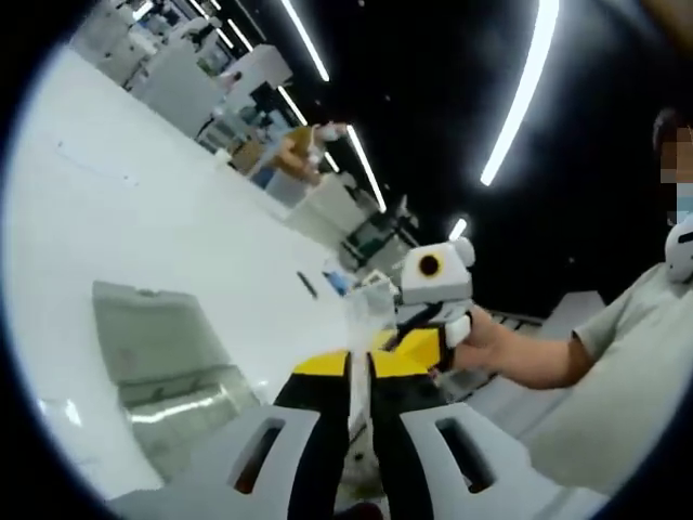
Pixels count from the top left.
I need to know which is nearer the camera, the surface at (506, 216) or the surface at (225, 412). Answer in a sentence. It looks like the surface at (225, 412) is nearer.
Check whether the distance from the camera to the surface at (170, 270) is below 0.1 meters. no
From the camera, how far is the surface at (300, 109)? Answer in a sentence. The camera is 4.20 meters from the surface at (300, 109).
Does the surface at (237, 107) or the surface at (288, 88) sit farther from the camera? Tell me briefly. The surface at (288, 88), by depth.
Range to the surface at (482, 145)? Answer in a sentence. It's roughly 2.54 meters from the lens.
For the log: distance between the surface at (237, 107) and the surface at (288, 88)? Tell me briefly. About 1.27 meters apart.
